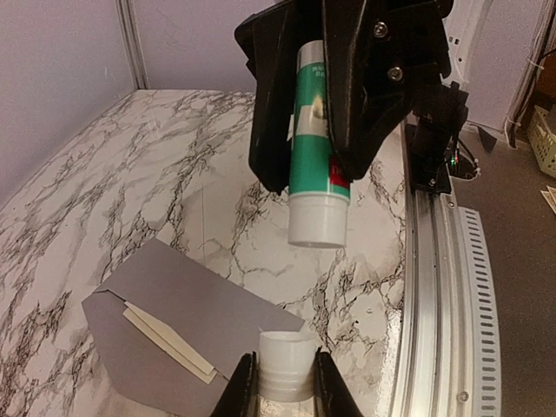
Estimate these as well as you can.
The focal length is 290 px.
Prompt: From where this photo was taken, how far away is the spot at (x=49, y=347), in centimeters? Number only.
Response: 24.1

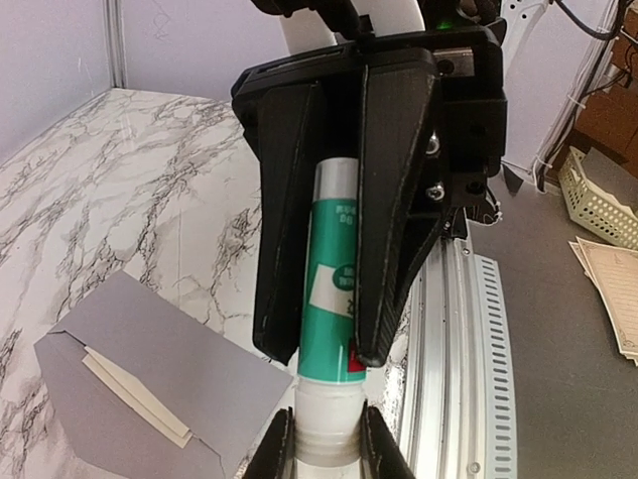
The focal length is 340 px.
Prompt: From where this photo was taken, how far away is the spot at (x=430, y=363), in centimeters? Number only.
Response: 30.6

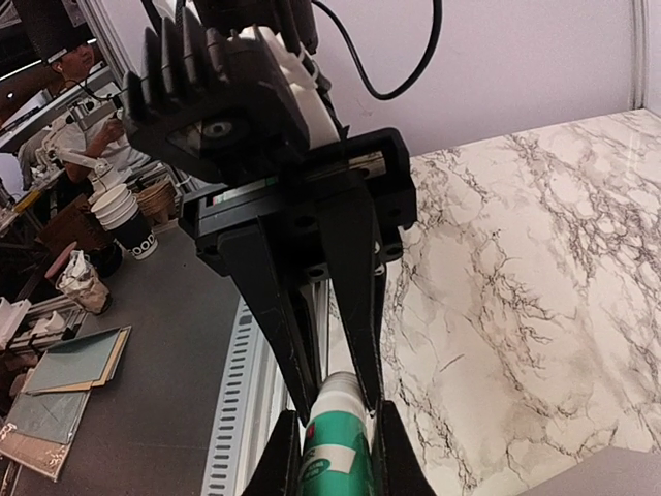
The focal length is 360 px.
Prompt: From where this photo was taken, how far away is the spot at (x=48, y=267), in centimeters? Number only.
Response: 244.1

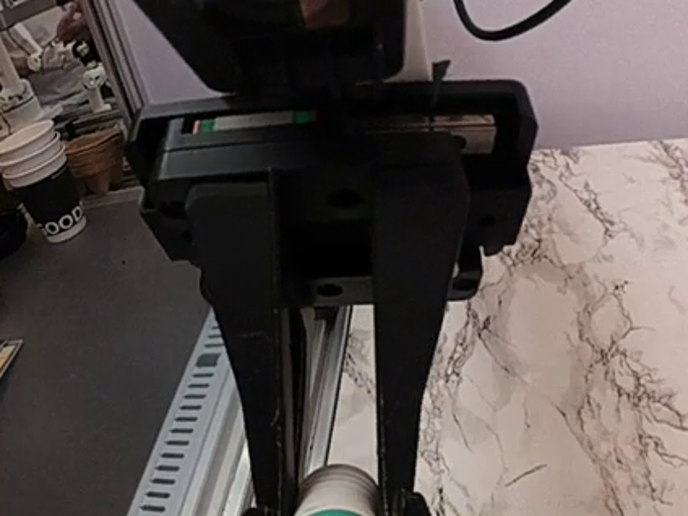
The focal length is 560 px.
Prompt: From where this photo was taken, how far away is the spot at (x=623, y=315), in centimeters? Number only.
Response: 38.3

